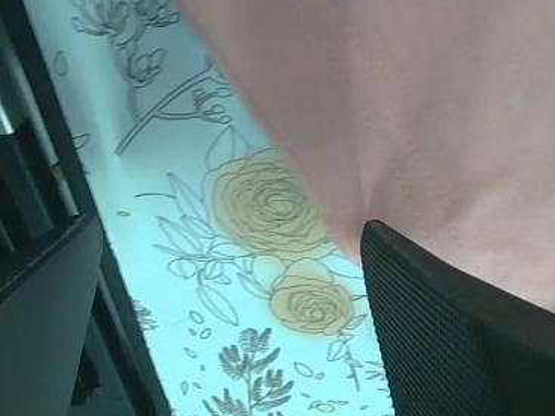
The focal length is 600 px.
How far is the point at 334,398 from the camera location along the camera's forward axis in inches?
8.67

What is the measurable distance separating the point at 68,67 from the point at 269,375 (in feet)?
0.427

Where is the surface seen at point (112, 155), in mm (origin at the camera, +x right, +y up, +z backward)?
(-45, 15, -159)

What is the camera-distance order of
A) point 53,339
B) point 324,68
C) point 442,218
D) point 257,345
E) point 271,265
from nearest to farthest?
point 53,339 → point 324,68 → point 442,218 → point 271,265 → point 257,345

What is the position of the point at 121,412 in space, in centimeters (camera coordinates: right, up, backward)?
(-6.7, -8.7, -25.5)

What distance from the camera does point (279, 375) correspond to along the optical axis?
8.51 inches

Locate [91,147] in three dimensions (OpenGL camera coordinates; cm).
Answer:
(-5.1, 1.7, -15.9)

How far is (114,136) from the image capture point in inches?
6.11

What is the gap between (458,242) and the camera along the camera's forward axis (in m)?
0.162

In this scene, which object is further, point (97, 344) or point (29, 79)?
point (97, 344)

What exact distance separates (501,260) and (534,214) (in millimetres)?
17

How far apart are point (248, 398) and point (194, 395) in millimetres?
22

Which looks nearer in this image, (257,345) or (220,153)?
(220,153)

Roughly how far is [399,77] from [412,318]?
0.054m

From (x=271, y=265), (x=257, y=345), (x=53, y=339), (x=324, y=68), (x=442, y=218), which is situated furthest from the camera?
(x=257, y=345)

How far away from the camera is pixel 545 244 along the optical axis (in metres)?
0.160

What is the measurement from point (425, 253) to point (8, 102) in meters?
0.118

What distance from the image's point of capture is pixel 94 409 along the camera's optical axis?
0.256 metres

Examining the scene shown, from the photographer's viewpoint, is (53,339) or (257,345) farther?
(257,345)

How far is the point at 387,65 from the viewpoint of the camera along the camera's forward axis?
132 millimetres

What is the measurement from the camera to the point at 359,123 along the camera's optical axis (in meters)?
0.142

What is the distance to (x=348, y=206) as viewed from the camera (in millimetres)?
160

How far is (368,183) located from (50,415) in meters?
0.090
